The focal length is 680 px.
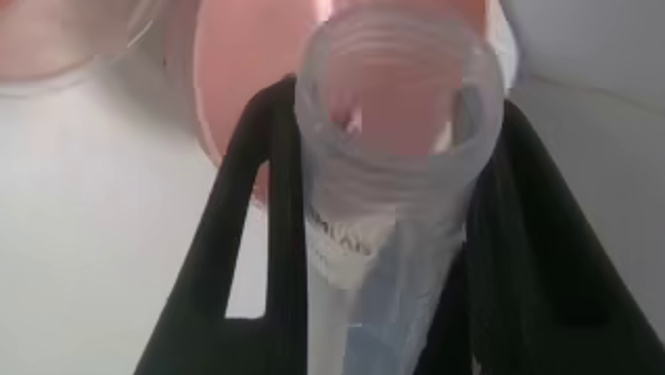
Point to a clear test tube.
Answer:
[379, 191]

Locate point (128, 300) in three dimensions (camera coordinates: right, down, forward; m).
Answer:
(-0.097, 0.053, 0.326)

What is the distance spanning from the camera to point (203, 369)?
76mm

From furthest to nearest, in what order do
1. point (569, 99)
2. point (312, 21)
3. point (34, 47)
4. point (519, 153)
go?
point (569, 99) > point (312, 21) > point (34, 47) > point (519, 153)

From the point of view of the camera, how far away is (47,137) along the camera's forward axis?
0.274 meters

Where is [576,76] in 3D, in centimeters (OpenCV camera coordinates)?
(15.5, -7.1, 43.1)

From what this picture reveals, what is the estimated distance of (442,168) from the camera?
0.103 meters

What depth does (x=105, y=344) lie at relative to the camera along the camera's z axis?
32.6 cm

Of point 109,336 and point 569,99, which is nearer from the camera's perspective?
point 109,336

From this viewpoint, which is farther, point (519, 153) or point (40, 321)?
point (40, 321)

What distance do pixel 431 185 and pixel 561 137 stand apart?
16.74 inches

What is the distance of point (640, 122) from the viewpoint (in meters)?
0.423

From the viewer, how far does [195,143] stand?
31.9cm

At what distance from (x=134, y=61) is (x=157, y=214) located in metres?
0.074

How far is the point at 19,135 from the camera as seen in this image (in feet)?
0.876

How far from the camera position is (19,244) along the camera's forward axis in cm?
28.3

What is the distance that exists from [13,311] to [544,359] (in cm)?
26.9

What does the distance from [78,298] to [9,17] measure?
12.8cm
